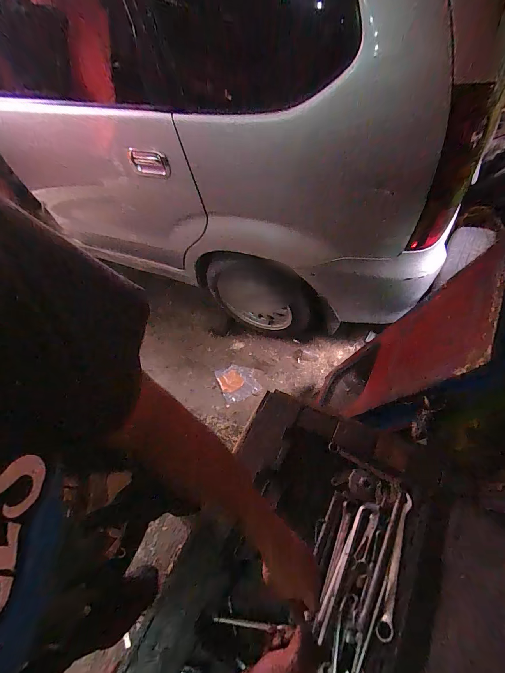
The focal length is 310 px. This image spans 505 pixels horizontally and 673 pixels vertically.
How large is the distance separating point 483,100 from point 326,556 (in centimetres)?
106.4

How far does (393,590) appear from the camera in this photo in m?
0.528

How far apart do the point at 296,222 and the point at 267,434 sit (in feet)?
2.513

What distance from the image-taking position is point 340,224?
1058mm

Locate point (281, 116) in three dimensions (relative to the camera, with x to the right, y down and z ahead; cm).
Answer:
(8.8, -60.1, 87.7)

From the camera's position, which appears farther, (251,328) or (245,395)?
(251,328)

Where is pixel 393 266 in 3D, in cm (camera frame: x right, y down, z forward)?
(51.2, -24.9, 107.0)

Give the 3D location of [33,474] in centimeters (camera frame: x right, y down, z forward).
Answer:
(-14.7, 9.6, 22.3)

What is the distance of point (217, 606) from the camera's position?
584 mm

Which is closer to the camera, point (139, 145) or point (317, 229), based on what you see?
point (317, 229)

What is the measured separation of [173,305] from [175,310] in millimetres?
34

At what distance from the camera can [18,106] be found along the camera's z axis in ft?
4.026

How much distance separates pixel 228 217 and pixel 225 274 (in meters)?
0.318

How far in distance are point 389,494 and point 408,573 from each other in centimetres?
13.9

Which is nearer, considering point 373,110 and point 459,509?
point 459,509

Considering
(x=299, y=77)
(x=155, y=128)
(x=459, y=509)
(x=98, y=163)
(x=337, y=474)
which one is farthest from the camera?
(x=98, y=163)

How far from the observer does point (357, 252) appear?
3.606 ft

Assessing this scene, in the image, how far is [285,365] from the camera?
1659 millimetres

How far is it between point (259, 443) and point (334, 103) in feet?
2.931

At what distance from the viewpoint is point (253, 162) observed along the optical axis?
104.3 cm

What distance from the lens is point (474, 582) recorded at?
47.0 cm

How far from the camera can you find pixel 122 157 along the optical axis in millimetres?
1444

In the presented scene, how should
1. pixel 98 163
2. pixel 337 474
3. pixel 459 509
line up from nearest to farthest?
pixel 459 509
pixel 337 474
pixel 98 163
